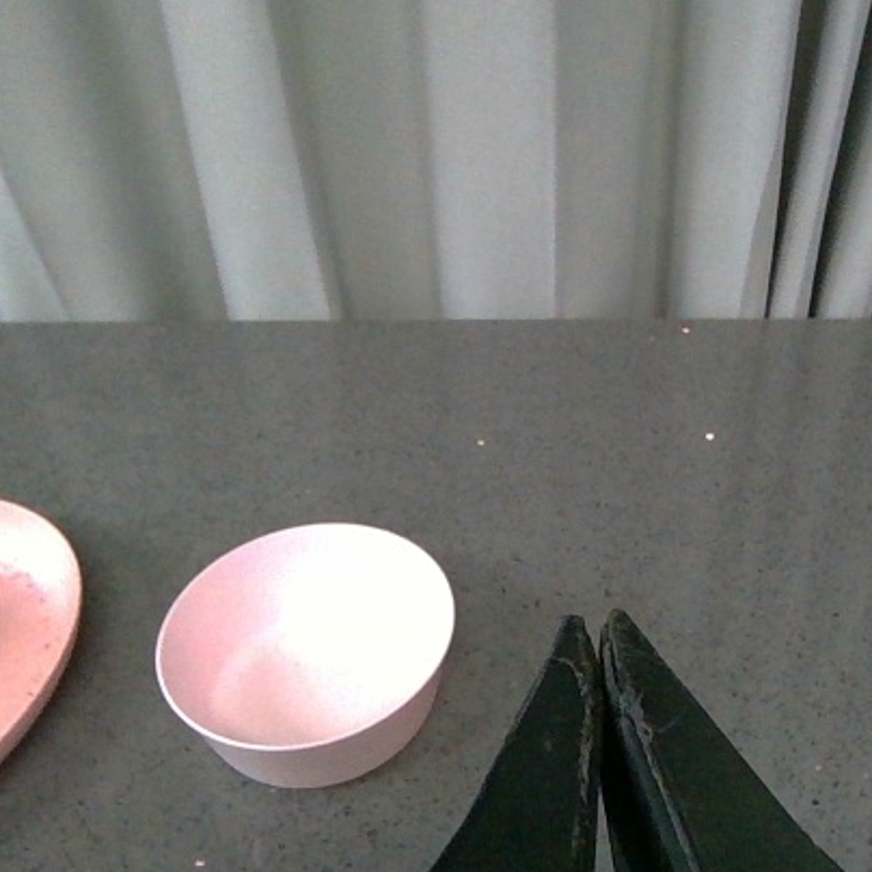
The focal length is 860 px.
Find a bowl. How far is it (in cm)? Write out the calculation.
Location: (303, 648)
Edges: (213, 747), (415, 546)
Span in pixels = √((415 - 213)² + (747 - 546)²) = 285 px
Real span ≈ 12.0 cm
Depth = focal length · real span / span in pixels = 860 · 12.0 / 285 = 36.2 cm
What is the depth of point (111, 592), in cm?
43.7
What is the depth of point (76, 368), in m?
0.644
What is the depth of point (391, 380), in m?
0.622
